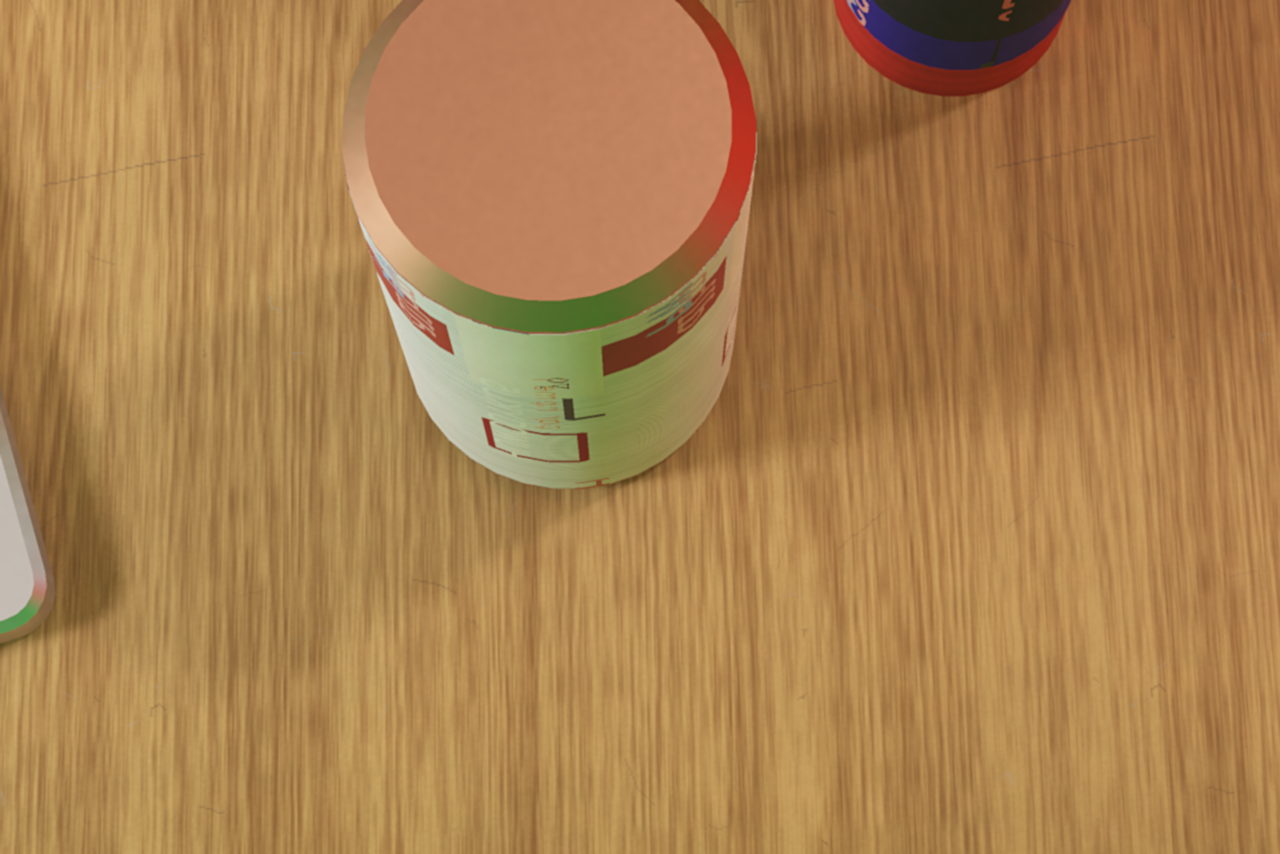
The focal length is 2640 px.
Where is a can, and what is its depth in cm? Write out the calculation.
Location: (556, 222)
Opposite edges: (367, 244), (745, 244)
Size in pixels = 745 - 367 = 378 px
True size ≈ 6.3 cm
Distance = focal length * true size / size in pixels = 2640 * 6.3 / 378 = 44.0 cm
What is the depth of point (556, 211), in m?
0.41
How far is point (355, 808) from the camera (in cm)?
51.3
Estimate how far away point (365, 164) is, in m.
0.42
